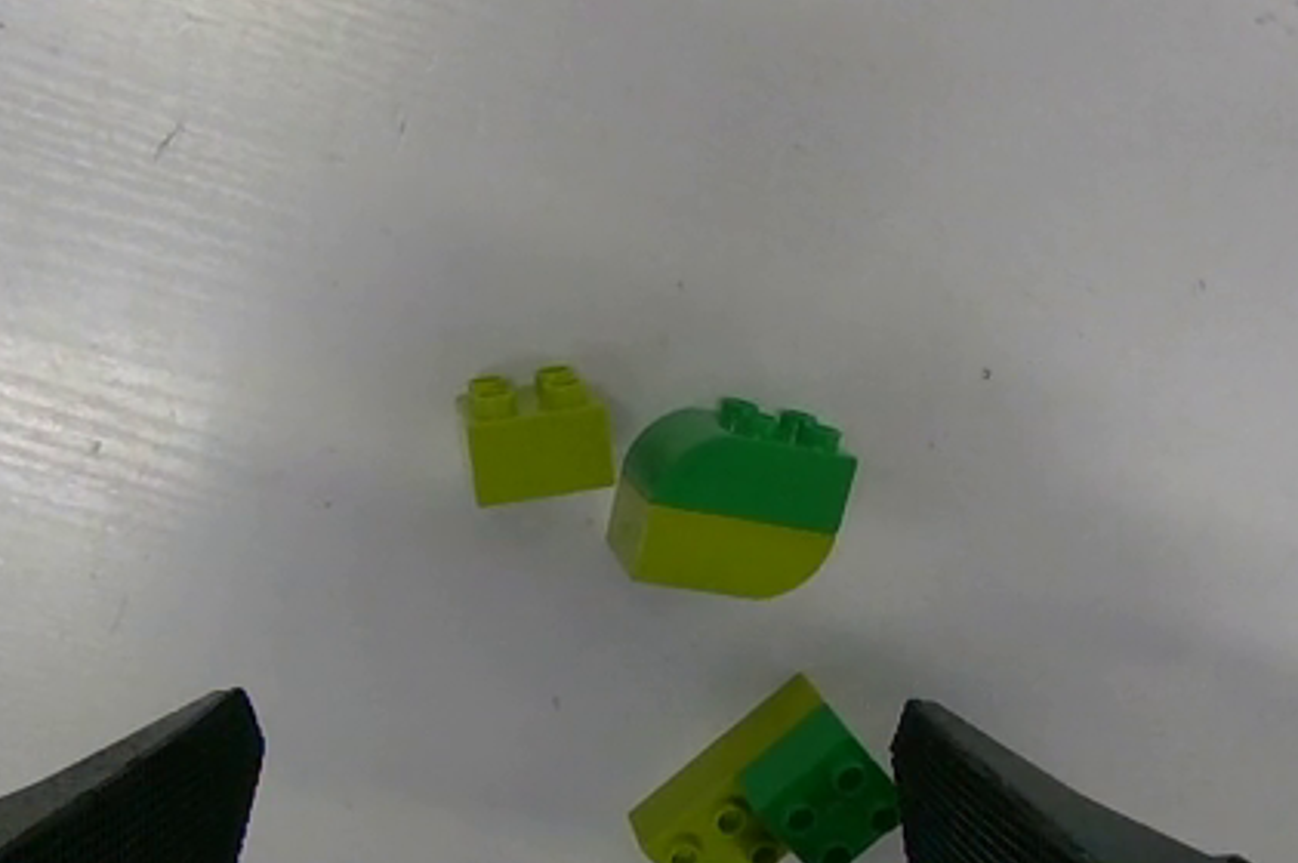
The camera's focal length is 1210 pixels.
Query: How wide is the small yellow-green brick where the fingers would close on it? Tell me briefly.
Result: 32 millimetres, roughly.
